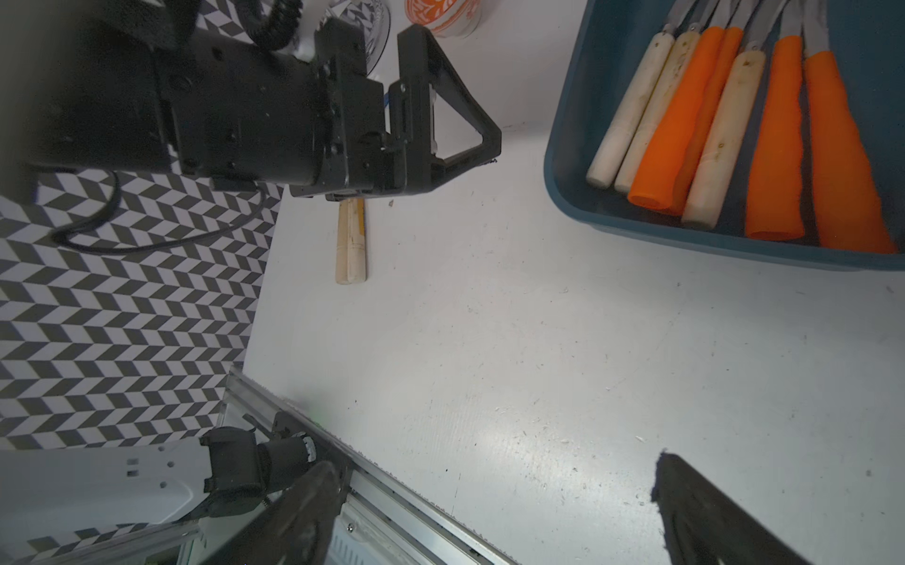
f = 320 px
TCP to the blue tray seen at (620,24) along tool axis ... 29.2 cm
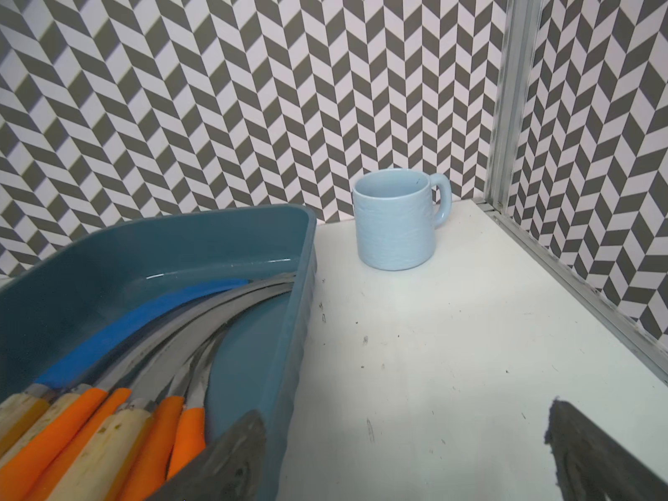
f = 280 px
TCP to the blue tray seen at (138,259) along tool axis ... 22.3 cm
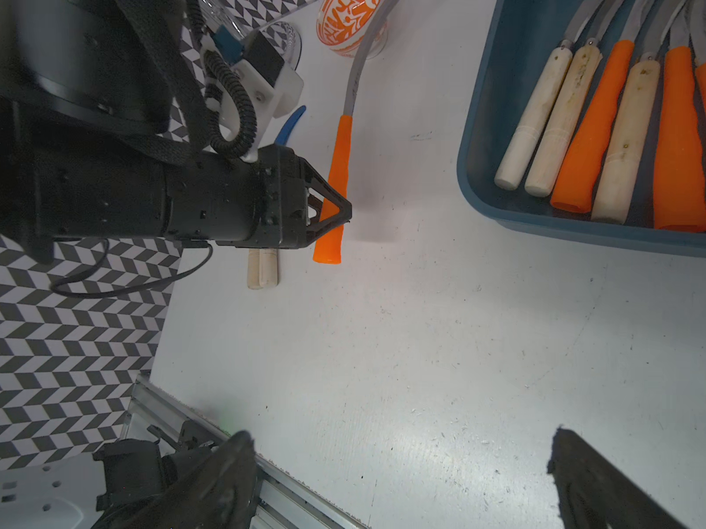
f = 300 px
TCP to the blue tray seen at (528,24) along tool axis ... 31.1 cm
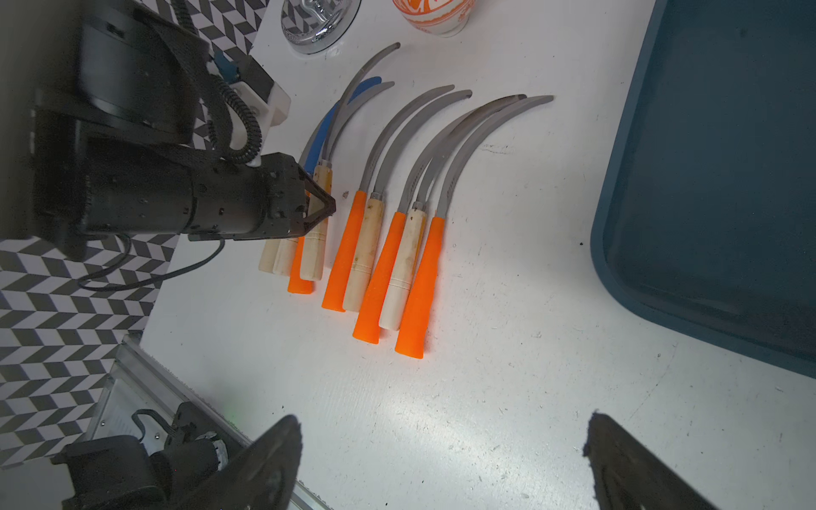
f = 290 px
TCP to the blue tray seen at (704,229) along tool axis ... 15.9 cm
